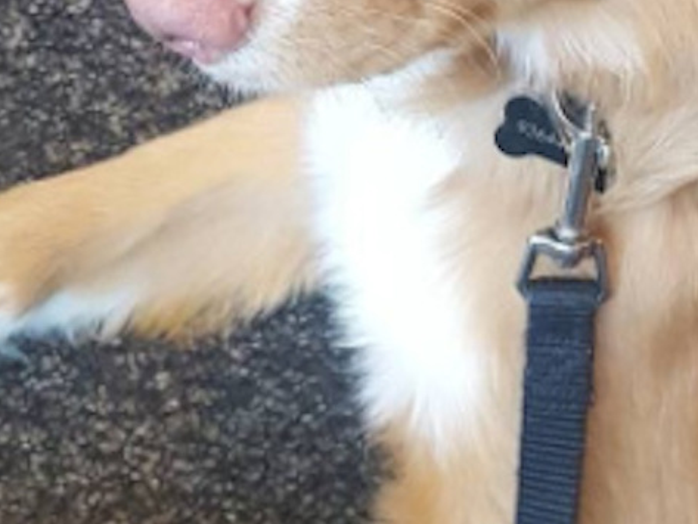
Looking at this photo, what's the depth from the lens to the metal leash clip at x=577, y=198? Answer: 0.781 meters or so.
